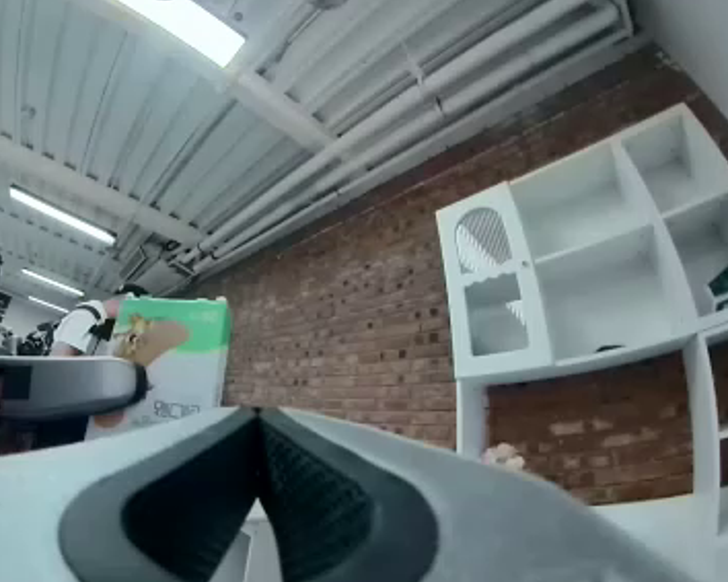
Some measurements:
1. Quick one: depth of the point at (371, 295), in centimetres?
191.7cm
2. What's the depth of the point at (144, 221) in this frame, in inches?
110.0in
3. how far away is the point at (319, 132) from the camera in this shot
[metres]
1.942m
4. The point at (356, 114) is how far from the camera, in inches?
78.3in
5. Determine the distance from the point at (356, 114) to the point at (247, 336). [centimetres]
200.0cm
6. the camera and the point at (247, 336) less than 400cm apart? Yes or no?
yes
